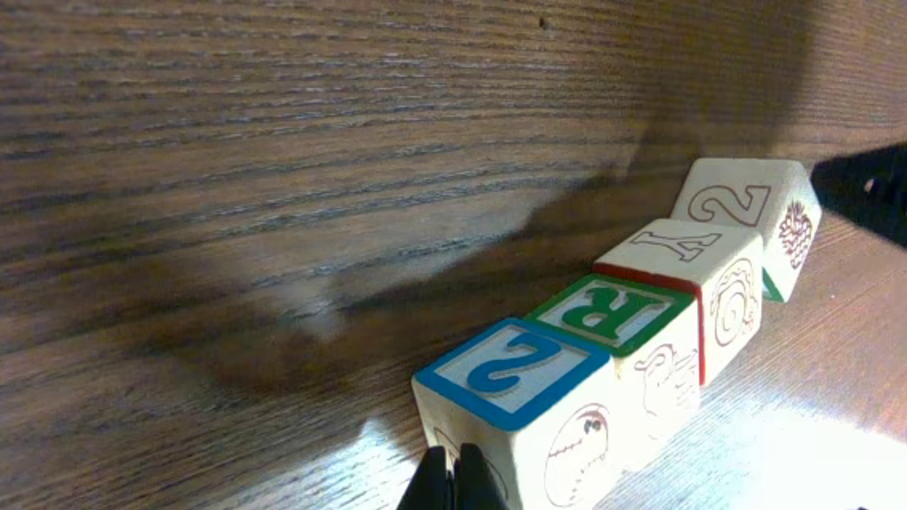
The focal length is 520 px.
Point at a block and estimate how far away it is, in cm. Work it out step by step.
Position in the image: (741, 192)
Edges: (683, 189), (812, 242)
Size in pixels = √((812 - 683)² + (242 - 189)²) = 139 px
True size ≈ 4.1 cm
Depth = focal length × true size / size in pixels = 520 × 4.1 / 139 = 15.3 cm
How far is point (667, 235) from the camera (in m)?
0.138
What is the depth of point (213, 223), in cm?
7.8
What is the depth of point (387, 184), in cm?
9.5
